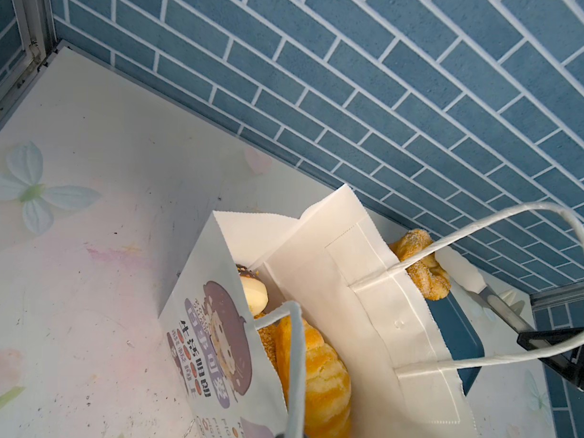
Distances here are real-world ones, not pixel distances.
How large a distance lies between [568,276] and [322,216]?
2.870 feet

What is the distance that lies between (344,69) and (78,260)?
438mm

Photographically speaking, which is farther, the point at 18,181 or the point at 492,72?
the point at 492,72

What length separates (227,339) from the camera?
20.9cm

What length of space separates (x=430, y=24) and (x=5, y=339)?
599 millimetres

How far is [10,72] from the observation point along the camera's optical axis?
1.534ft

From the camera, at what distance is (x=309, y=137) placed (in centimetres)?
61.0

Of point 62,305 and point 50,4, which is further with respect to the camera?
point 50,4

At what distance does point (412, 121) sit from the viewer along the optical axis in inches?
21.67

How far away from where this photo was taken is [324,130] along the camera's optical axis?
1.943ft

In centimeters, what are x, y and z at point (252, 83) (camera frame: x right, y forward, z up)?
(-6.4, 54.7, 20.1)

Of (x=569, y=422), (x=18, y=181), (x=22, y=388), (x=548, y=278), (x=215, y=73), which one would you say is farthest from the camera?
(x=548, y=278)

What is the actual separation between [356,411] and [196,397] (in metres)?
0.169

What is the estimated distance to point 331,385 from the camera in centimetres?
26.4

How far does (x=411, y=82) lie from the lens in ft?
1.653

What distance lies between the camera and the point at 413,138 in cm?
57.4

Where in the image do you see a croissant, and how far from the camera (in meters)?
(324,384), 0.256 meters

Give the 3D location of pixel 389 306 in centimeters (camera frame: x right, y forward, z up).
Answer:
(7.0, 22.6, -6.0)
